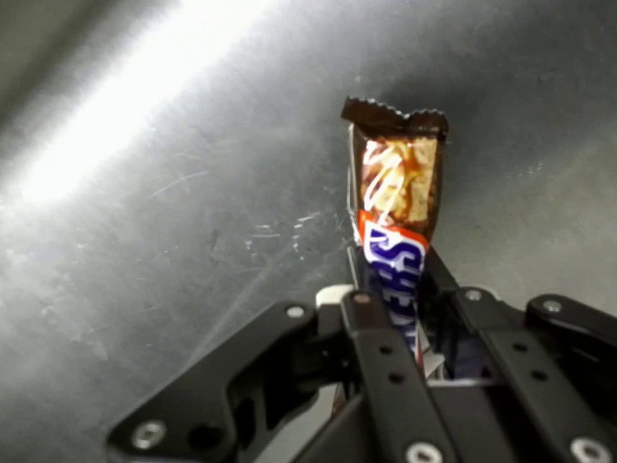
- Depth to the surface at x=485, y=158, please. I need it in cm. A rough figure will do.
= 19
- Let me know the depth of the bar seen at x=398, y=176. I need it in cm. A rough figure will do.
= 14
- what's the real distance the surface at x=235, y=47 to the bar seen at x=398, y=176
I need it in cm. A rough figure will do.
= 8
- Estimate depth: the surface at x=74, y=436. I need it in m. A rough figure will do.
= 0.25
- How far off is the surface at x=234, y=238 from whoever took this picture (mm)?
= 205
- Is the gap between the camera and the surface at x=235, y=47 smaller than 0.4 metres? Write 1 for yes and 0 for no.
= 1
